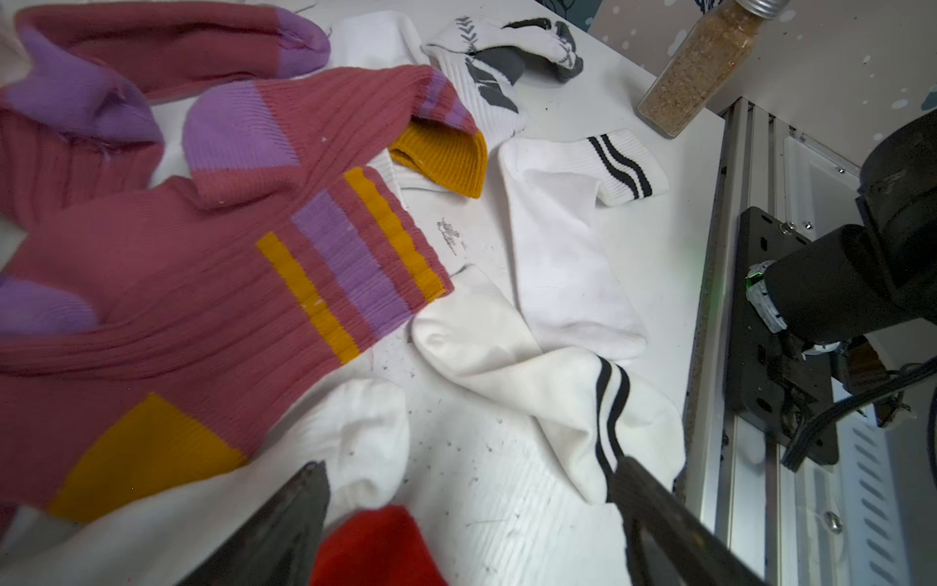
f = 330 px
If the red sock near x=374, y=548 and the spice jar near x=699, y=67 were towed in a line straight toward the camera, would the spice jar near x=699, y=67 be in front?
No
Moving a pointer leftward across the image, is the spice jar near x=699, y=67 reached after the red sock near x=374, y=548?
No
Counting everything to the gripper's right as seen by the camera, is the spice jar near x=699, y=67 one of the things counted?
Yes
